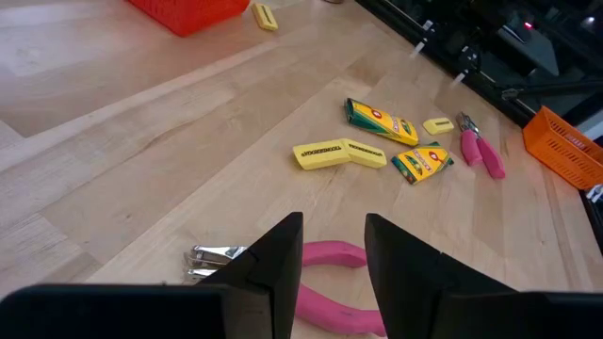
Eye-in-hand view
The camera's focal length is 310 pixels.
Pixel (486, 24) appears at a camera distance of 591 millimetres.
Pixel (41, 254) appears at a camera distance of 157 millimetres.
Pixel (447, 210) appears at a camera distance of 345 millimetres.
